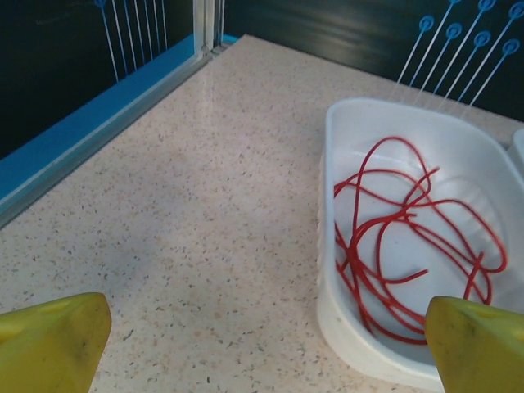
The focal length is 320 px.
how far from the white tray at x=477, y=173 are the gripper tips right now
0.294 m
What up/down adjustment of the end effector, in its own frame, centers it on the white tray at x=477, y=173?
down 0.044 m
